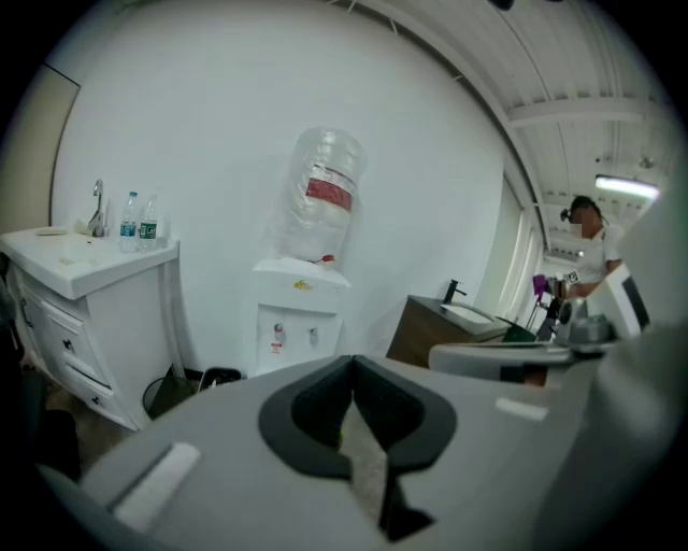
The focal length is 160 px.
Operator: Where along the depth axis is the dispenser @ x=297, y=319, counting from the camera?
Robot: 48.9 centimeters
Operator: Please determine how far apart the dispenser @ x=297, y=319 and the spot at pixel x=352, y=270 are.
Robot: 38.8 centimeters
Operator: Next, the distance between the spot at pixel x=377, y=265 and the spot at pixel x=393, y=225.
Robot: 22.8 centimeters
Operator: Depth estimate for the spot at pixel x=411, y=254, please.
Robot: 90.7 centimeters
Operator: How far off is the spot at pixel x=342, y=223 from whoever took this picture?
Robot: 51.8 centimeters
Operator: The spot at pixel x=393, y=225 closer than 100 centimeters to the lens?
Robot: Yes
